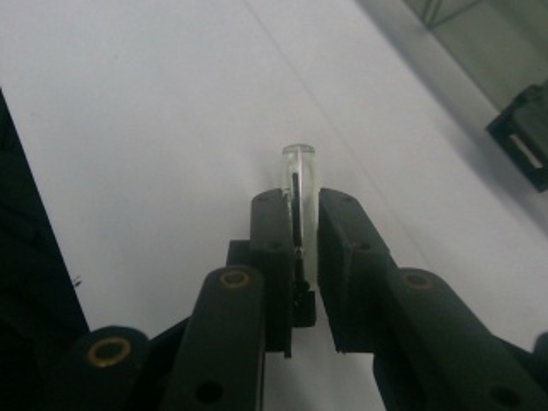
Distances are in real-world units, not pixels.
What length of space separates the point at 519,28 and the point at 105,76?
145 millimetres

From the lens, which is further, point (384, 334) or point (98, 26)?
point (98, 26)

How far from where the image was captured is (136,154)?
0.141 m

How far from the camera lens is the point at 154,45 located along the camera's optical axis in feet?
0.500

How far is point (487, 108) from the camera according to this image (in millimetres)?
131

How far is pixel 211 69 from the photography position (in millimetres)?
147

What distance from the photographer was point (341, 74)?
5.54 inches

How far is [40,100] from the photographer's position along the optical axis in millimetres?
151

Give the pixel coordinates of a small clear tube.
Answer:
(298, 184)

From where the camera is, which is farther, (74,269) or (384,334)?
(74,269)

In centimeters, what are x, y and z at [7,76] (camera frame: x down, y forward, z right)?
(-5.6, 15.6, -11.4)

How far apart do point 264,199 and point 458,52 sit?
0.091 metres

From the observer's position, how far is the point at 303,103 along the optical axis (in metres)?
0.139

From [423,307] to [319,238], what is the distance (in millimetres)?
36

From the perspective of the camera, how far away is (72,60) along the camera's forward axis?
0.508 feet

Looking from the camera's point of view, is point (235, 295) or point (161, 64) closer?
point (235, 295)

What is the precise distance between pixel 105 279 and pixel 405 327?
10.6 centimetres

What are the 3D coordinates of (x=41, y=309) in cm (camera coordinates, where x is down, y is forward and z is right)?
(5.3, 18.8, -11.9)
